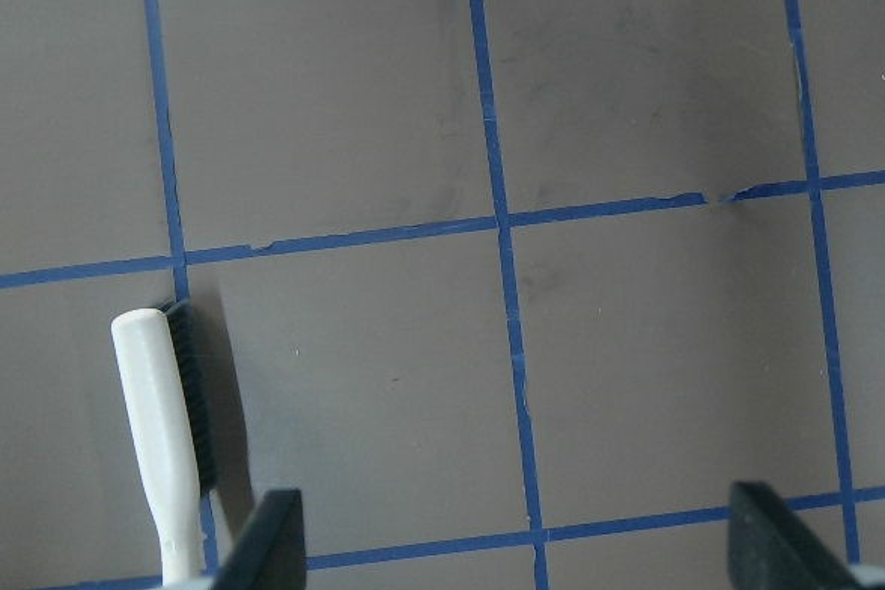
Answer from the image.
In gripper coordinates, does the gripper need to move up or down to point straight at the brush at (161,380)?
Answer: Down.
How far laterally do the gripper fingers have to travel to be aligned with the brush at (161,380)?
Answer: 0.215 m to the left.
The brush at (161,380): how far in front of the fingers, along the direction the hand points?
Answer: 0.307 m.
